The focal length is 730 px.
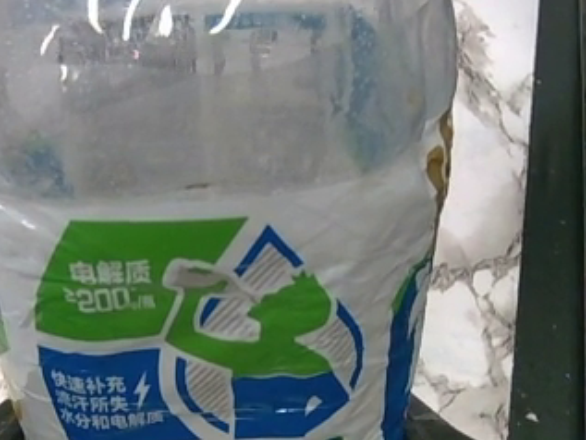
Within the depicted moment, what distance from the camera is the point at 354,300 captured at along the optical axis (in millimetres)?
82

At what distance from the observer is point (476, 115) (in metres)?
0.449

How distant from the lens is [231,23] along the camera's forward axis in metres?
0.071

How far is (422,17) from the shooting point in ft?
0.274

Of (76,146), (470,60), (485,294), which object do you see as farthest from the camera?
(470,60)

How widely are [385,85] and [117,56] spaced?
2.8cm

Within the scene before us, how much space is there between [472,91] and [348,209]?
41.1cm

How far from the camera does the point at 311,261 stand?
3.04 inches

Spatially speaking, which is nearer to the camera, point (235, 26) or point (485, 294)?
point (235, 26)

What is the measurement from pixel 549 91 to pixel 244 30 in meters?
0.444

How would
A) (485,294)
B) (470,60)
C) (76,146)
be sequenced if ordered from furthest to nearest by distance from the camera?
(470,60), (485,294), (76,146)

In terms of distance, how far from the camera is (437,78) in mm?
85

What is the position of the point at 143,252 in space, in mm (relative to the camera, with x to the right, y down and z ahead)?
(-15, 3, 73)

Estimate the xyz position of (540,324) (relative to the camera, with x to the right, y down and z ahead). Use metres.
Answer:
(0.117, 0.050, 0.346)

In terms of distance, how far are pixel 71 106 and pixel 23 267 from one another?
0.69 inches

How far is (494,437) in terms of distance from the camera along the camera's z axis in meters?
0.296

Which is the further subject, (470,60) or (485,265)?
(470,60)

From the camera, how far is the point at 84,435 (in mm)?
86

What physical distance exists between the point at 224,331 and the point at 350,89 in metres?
0.029

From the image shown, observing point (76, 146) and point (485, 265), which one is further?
point (485, 265)

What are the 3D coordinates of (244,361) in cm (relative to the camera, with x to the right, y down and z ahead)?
(-0.6, 1.6, 8.2)

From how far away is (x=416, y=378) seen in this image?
1.032 feet
